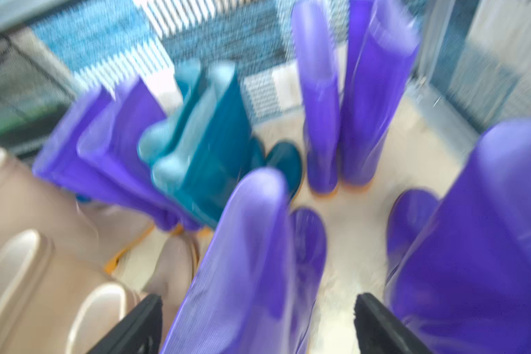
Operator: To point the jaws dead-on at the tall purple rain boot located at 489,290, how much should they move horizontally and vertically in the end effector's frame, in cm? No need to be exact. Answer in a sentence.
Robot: Go 14 cm right and 3 cm down.
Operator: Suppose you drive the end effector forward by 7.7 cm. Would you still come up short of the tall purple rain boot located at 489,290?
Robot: No
